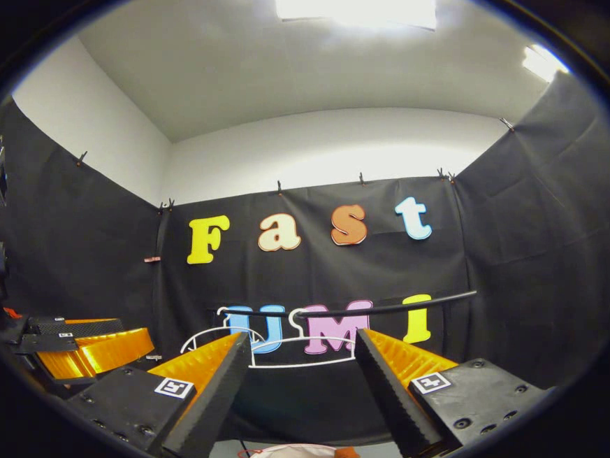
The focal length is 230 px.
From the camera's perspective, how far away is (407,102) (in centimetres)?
200.3

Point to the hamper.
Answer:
[296, 454]

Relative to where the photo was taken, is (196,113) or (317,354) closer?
(317,354)

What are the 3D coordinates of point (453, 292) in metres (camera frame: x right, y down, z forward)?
(0.776, 0.371, 0.923)

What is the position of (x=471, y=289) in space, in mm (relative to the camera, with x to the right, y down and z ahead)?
(887, 361, 890)

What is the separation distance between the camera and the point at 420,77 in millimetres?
1614

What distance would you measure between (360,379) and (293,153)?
1935 millimetres

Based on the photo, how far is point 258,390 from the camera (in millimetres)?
805

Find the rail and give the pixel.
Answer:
(394, 308)

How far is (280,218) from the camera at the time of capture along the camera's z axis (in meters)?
1.20

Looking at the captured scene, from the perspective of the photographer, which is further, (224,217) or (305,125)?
(305,125)

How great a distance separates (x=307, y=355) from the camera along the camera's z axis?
892 mm

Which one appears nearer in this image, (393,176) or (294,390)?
(294,390)

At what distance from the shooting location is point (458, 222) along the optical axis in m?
1.08

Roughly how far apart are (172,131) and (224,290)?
2187 millimetres

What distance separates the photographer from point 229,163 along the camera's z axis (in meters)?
1.88

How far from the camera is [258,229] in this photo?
118.2cm

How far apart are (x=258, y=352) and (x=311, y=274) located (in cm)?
51.6

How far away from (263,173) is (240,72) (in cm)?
117.0
